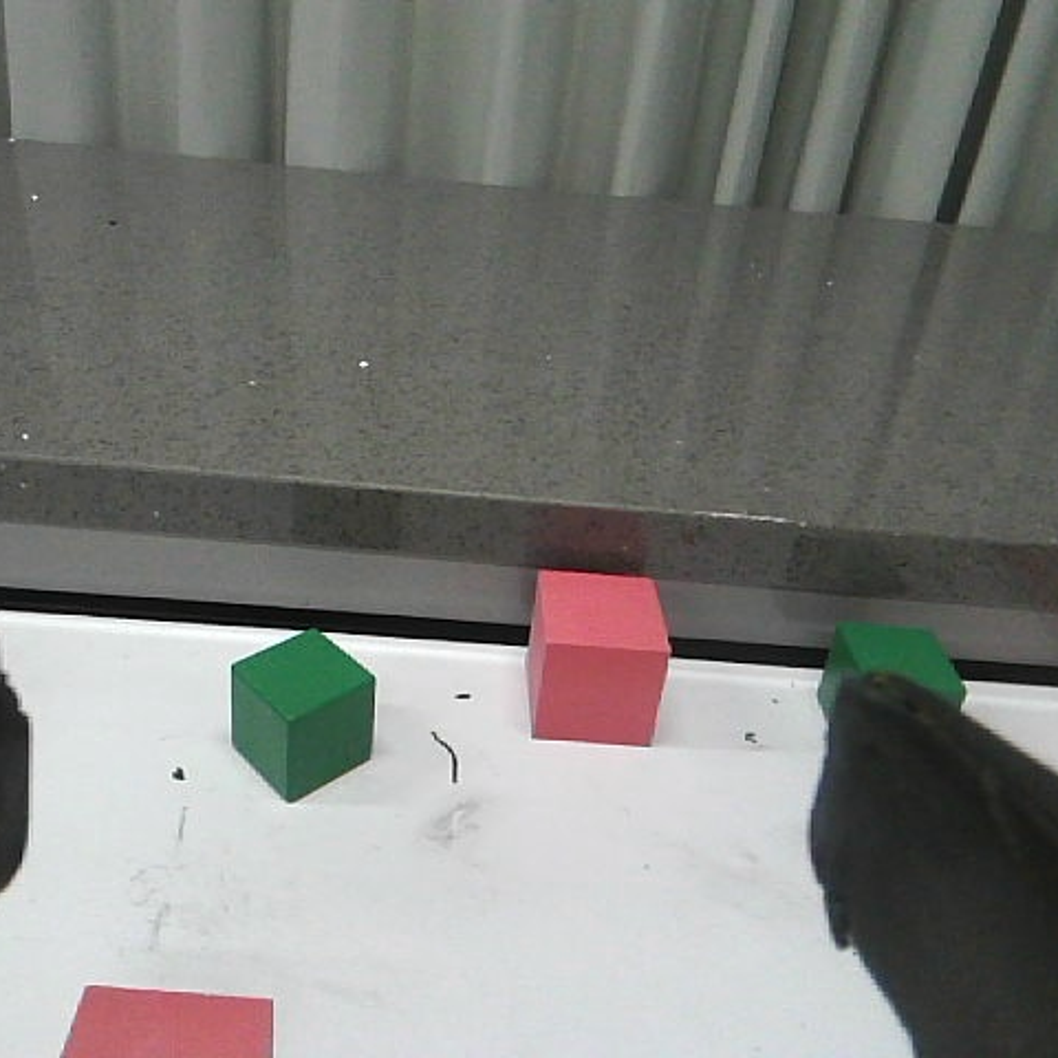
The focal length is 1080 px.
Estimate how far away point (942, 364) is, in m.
0.766
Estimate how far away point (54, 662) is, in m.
0.549
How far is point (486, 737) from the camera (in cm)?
52.8
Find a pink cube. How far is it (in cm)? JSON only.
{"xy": [596, 662], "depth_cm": 50.5}
